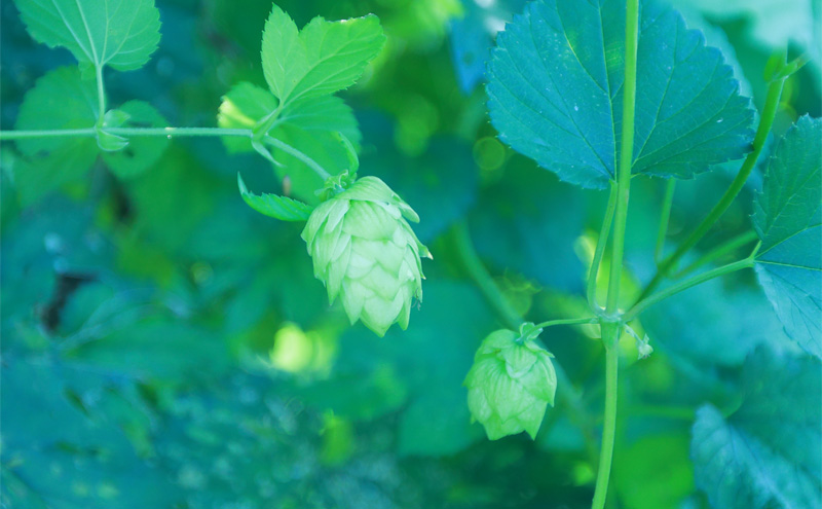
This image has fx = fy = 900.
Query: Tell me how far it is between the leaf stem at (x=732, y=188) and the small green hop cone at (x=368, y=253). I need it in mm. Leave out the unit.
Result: 105
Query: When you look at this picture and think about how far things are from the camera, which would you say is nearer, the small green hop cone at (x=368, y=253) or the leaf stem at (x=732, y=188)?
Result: small green hop cone
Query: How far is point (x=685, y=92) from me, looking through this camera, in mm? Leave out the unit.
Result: 237
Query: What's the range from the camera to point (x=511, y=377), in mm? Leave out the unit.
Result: 222
